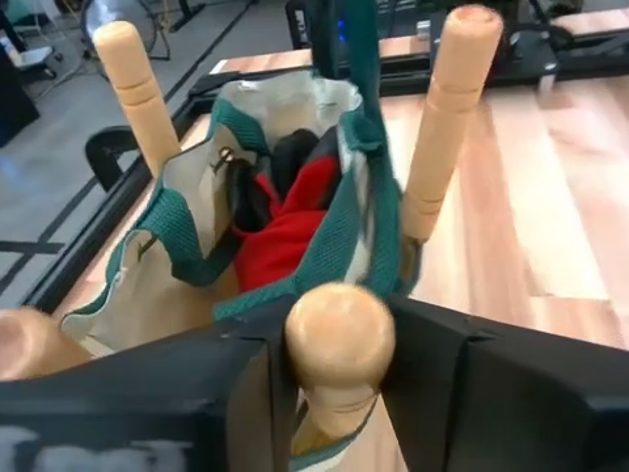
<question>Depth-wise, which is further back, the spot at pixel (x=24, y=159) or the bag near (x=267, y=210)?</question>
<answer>The spot at pixel (x=24, y=159)</answer>
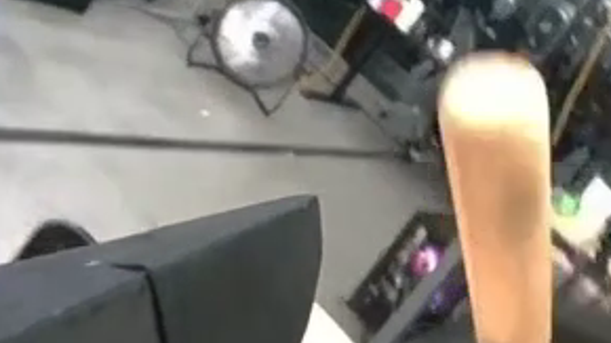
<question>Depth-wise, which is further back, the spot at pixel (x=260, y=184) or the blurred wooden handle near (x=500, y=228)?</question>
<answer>The spot at pixel (x=260, y=184)</answer>
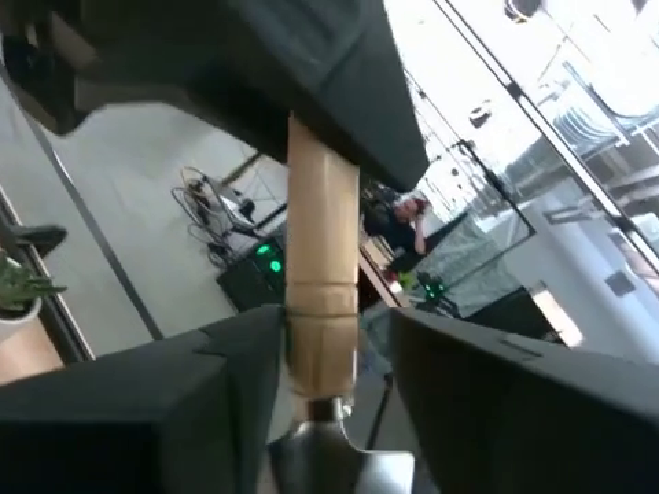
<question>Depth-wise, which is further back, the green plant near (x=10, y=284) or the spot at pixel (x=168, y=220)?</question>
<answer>The spot at pixel (x=168, y=220)</answer>
